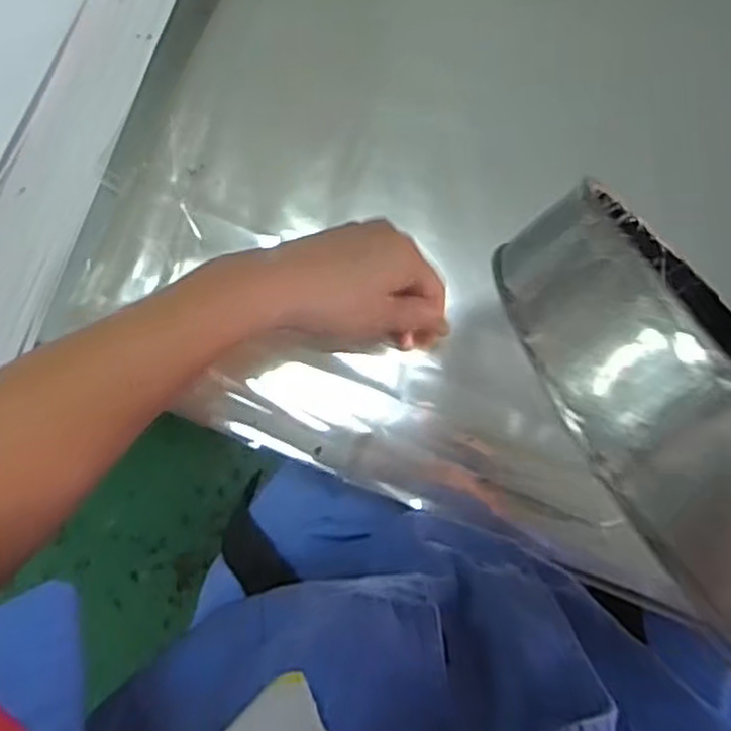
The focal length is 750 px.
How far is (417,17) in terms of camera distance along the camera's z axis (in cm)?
46.8

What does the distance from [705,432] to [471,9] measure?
385 mm

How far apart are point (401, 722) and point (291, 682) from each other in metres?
0.034

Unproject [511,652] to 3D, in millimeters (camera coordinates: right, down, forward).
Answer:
(50, 93, 303)

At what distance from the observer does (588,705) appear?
28.4 cm

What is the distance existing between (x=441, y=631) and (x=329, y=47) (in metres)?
0.338

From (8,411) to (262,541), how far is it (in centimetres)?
24.1

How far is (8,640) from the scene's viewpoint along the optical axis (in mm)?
252

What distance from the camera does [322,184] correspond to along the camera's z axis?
0.445 meters

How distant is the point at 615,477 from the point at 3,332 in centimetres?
36.9

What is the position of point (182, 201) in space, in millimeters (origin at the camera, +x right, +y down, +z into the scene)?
(-111, -102, 432)

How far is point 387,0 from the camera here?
45.8cm

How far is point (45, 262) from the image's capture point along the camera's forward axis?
447 mm

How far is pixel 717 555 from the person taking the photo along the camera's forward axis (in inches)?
7.92

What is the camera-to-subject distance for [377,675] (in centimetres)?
26.2

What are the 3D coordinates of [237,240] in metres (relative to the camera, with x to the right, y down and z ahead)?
(-0.076, -0.077, 0.426)

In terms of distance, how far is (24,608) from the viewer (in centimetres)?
25.9
